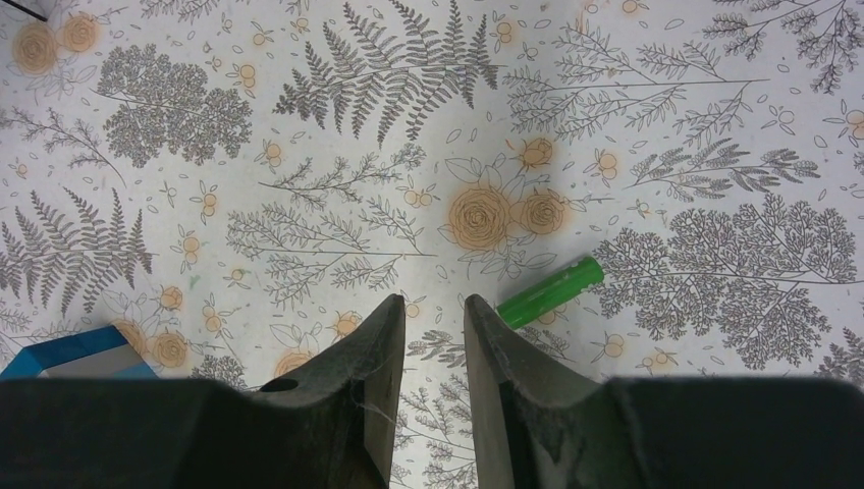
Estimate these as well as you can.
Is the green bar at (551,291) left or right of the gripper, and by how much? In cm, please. 7.2cm to the right.
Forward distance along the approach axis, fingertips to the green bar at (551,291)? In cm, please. Around 7.3cm.
